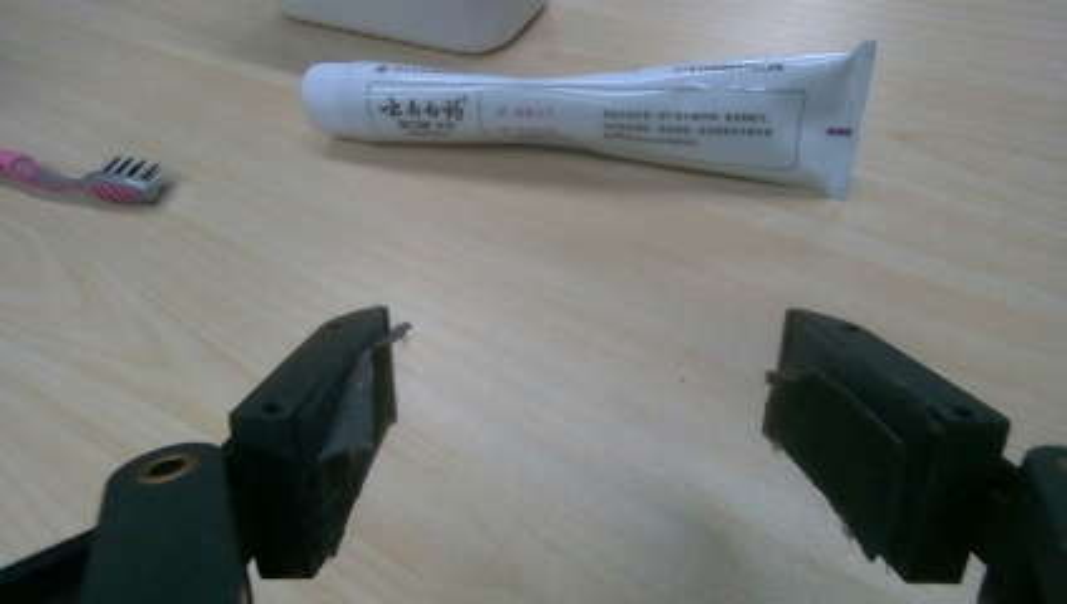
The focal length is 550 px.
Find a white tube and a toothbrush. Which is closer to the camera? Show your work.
White tube: at (751, 119), depth: about 17.1 cm
Toothbrush: at (127, 182), depth: about 21.0 cm
Compare the depths: 17.1 < 21.0
Answer: white tube
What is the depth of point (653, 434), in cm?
14.3
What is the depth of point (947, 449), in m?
0.063
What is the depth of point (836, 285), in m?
0.163
